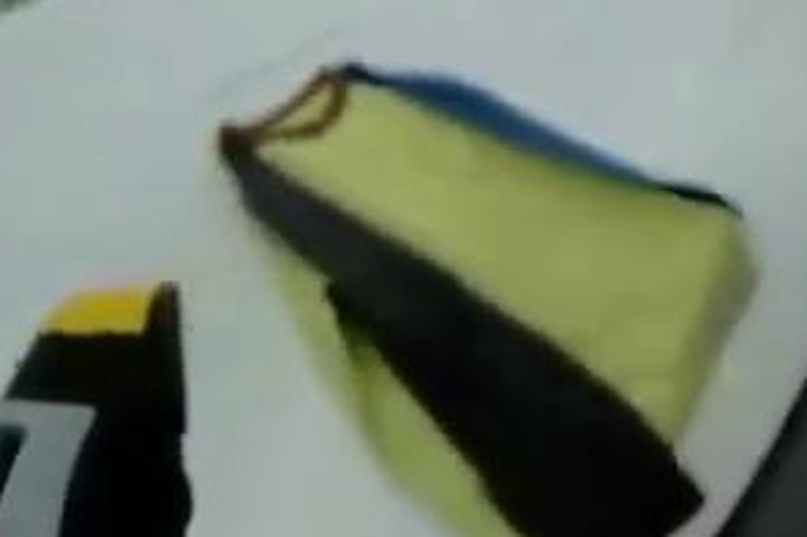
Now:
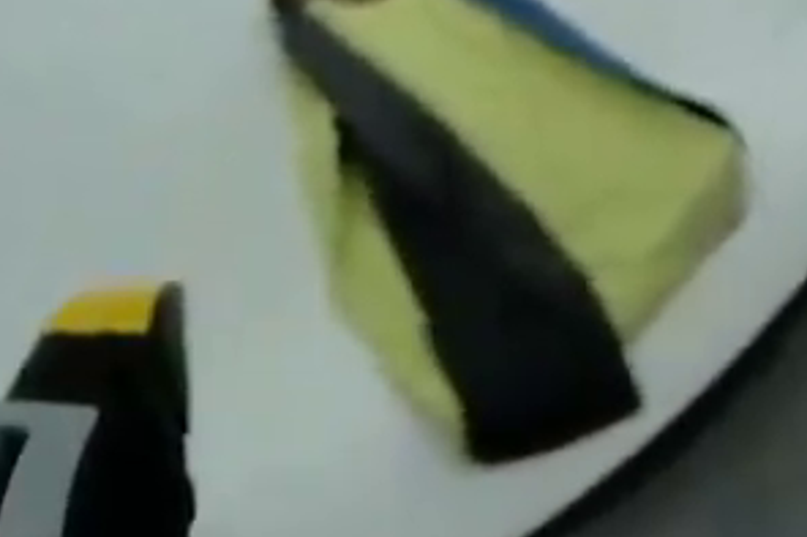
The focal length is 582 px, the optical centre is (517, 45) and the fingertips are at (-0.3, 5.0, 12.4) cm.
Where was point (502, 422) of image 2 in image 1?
out of view
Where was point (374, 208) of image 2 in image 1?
[393, 374]
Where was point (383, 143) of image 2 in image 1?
[380, 302]
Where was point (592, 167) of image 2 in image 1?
[596, 277]
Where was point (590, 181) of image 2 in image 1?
[597, 293]
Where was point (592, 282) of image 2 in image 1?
[627, 397]
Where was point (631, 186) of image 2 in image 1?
[639, 290]
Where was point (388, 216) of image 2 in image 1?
[409, 381]
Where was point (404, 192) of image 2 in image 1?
[417, 350]
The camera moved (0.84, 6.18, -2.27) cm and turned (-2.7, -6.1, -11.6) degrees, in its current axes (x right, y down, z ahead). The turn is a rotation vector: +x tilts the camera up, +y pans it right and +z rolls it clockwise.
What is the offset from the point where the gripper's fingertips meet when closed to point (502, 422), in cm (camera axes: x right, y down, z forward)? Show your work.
Same point in image 1: out of view, so can't triangulate
Depth by eye ≈ 22.0 cm
Right of the camera ≈ -0.7 cm
Down from the camera ≈ 16.9 cm
Offset = (right, down, depth) - fingertips = (-0.7, 16.9, 22.0) - (-0.3, 5.0, 12.4) = (-0.4, 11.9, 9.6) cm
Between the fingers? no
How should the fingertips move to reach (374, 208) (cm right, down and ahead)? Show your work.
Same point in image 1: (393, 374)
Lens distortion: too large to triangulate
Depth by eye ≈ 32.6 cm
Right of the camera ≈ -8.4 cm
Down from the camera ≈ 9.6 cm
Offset = (right, down, depth) - fingertips = (-8.4, 9.6, 32.6) - (-0.3, 5.0, 12.4) = (-8.1, 4.6, 20.2) cm
Between the fingers? no
